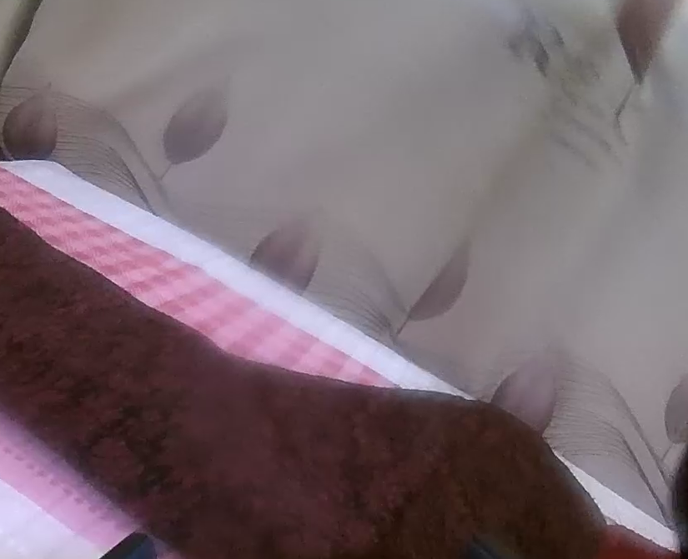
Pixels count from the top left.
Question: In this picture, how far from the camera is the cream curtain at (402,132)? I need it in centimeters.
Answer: Depth: 50.0 centimeters.

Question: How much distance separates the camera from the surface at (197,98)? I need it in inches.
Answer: Roughly 20.8 inches from the viewpoint.

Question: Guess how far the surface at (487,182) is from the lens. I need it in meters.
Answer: About 0.483 meters from the camera.

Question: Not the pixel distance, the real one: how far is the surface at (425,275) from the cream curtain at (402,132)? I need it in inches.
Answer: Somewhere around 4.7 inches.

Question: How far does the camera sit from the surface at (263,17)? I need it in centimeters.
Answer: Roughly 50.8 centimeters.

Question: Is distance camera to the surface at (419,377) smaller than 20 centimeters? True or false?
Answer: False

